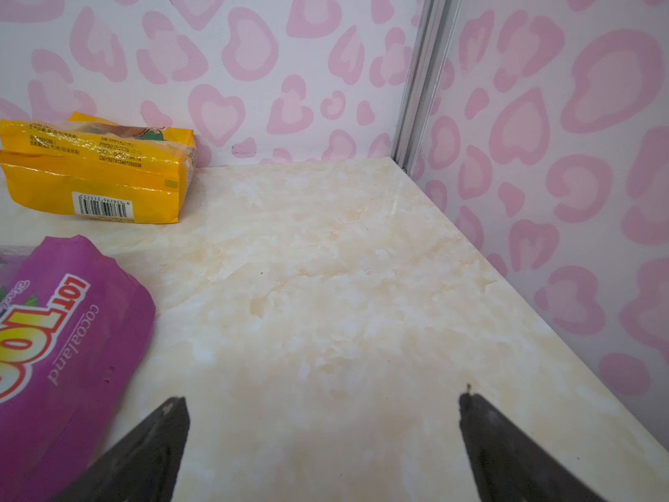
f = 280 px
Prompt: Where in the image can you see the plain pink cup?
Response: I can't see the plain pink cup here.

